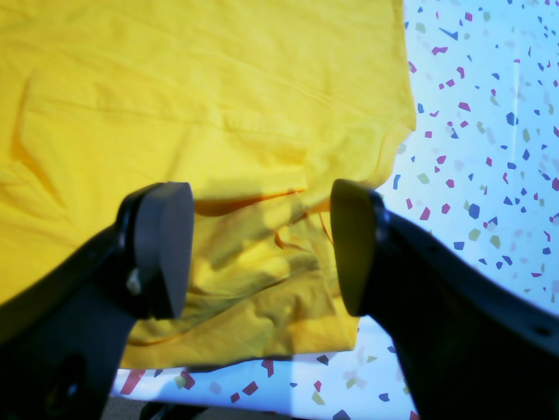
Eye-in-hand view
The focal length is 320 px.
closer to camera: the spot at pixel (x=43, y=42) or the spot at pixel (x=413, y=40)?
the spot at pixel (x=43, y=42)
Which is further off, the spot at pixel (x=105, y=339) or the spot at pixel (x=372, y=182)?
the spot at pixel (x=372, y=182)
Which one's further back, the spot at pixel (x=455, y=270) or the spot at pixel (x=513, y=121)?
the spot at pixel (x=513, y=121)
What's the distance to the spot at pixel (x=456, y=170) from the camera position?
0.310 m
